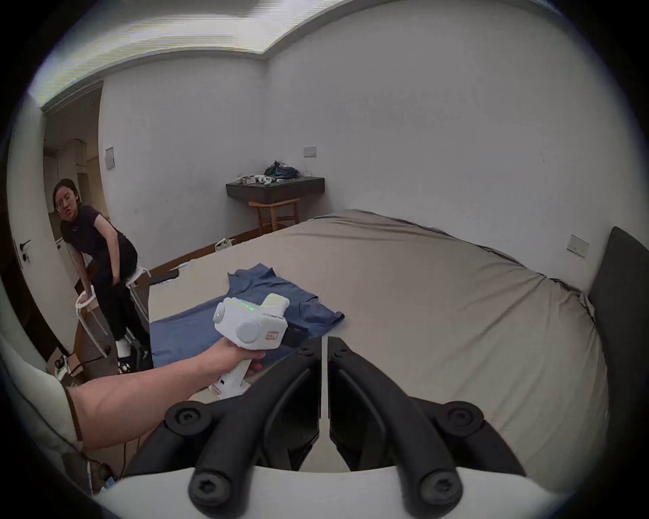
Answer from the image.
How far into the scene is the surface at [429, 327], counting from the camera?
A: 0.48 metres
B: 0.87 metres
A
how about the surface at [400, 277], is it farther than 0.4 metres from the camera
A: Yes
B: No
A
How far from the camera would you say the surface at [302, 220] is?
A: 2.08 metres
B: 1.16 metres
A
